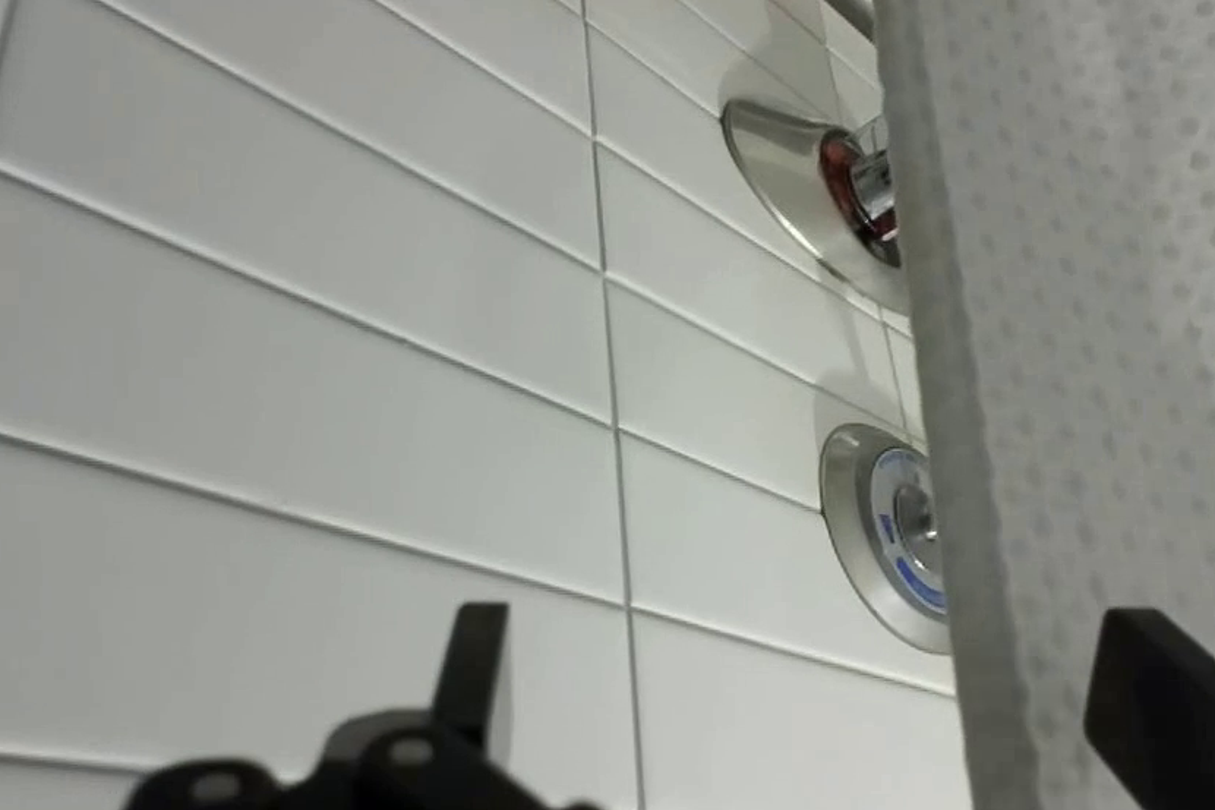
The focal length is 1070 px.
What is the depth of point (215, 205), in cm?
32.6
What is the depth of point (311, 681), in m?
0.288
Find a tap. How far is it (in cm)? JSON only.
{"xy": [889, 533], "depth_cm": 50.8}
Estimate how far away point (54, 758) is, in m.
0.239
